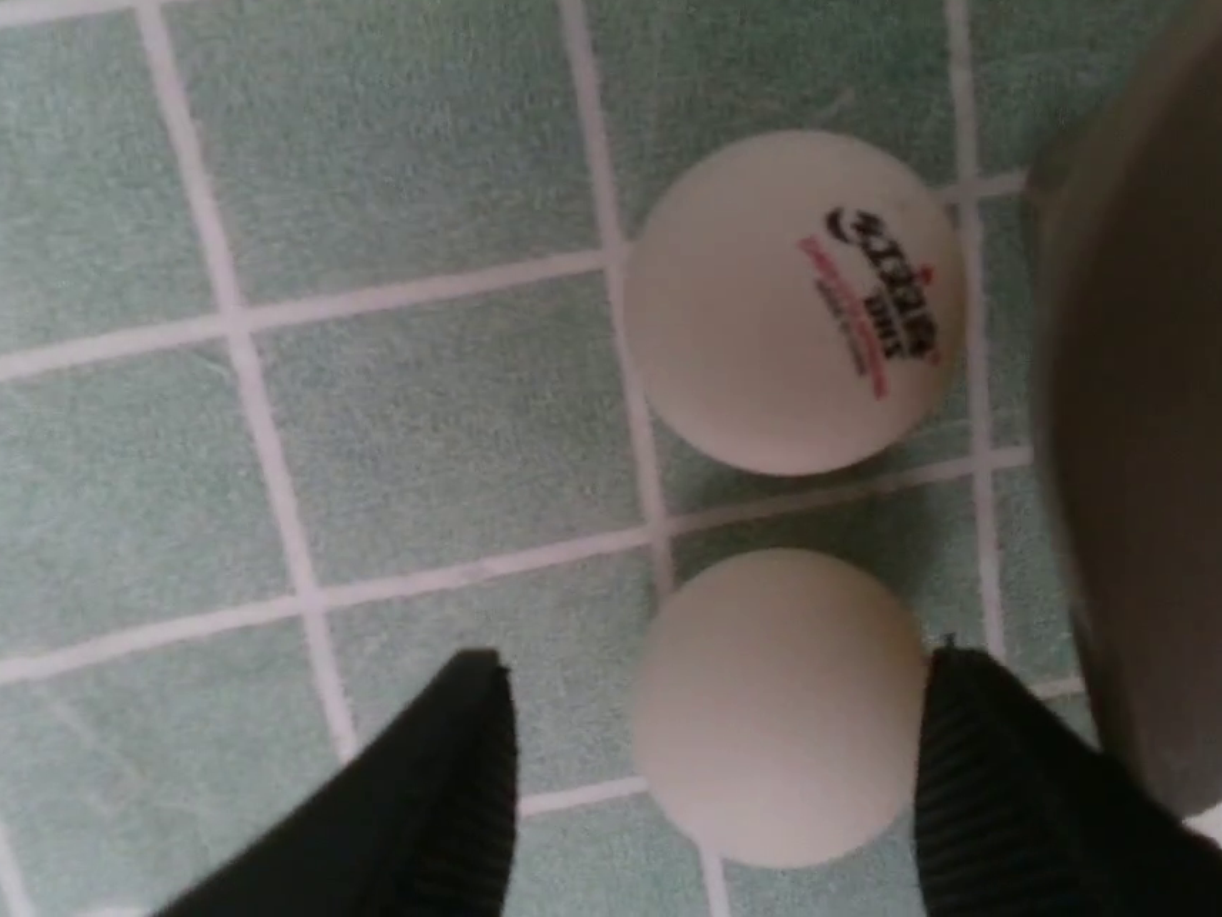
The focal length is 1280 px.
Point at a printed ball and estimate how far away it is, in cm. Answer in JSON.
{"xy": [796, 303], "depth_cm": 13.1}
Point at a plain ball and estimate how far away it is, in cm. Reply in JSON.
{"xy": [777, 705], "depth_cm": 14.9}
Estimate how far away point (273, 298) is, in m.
0.158
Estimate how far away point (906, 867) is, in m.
0.204
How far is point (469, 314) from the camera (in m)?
0.162
